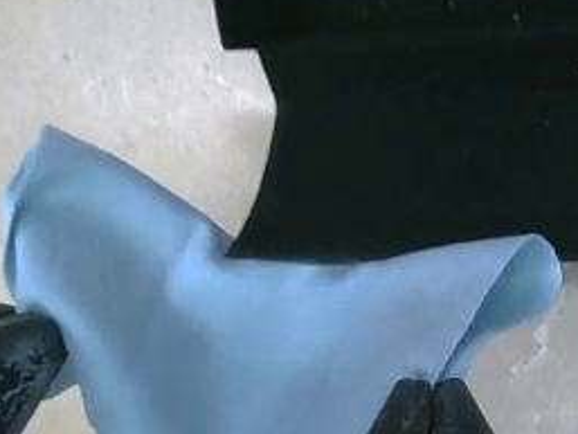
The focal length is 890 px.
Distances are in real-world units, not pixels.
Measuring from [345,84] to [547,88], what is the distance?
5.1 centimetres

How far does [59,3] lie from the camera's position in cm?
26.3

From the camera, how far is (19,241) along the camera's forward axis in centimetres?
18.6

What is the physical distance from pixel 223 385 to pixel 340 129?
84 mm

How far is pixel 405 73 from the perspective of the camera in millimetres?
223

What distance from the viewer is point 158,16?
0.830 feet

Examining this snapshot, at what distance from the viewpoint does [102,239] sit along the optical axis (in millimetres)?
187

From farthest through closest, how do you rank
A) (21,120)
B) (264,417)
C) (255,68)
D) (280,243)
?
(21,120) → (255,68) → (280,243) → (264,417)

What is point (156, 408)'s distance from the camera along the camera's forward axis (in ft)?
0.583

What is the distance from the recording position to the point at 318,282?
6.65 inches

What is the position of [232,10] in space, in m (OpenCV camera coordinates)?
(-0.012, -0.048, 0.217)

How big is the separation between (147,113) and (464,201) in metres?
0.096

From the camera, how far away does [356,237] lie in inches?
8.37

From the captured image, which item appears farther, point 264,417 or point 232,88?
point 232,88

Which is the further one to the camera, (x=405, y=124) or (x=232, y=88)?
(x=232, y=88)

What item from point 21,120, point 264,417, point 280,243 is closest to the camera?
point 264,417

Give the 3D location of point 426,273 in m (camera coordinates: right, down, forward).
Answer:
(0.024, 0.010, 0.155)

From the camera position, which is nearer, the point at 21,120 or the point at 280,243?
the point at 280,243

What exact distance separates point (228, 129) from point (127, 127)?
3.0 centimetres

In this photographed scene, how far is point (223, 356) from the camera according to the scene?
0.174m

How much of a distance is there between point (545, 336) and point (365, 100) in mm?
78

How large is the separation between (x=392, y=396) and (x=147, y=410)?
65mm

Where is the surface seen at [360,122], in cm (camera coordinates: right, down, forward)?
(1.9, -2.4, 22.9)
